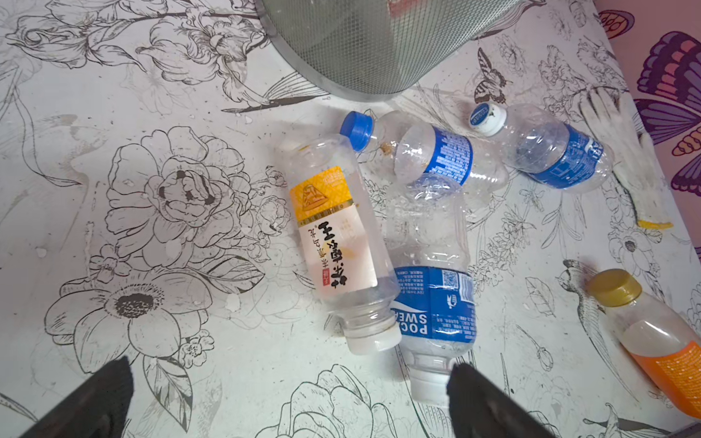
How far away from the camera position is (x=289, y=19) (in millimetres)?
273

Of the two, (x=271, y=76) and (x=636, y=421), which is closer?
(x=271, y=76)

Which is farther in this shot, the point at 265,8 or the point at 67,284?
the point at 265,8

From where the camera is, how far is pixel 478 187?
0.327 meters

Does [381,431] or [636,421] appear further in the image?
[636,421]

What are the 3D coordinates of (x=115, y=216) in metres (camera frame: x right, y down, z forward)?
(-0.167, -0.001, 0.205)

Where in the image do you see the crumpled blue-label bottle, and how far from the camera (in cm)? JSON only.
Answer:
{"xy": [434, 285], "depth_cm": 26.3}

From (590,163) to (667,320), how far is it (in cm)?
16.9

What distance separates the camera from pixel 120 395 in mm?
81

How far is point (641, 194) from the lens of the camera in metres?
0.569

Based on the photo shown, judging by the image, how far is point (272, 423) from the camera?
234mm

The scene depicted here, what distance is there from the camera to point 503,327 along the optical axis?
1.221 feet

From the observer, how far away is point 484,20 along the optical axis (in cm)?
26.3

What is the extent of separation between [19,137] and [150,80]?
9.8 cm

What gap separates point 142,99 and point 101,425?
0.765ft

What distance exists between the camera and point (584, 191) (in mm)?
442

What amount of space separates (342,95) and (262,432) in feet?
0.927

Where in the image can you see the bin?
[368, 39]

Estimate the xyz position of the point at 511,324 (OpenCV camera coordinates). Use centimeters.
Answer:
(16.0, 9.9, 37.9)

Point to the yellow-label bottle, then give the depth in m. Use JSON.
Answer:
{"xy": [336, 244], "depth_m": 0.248}
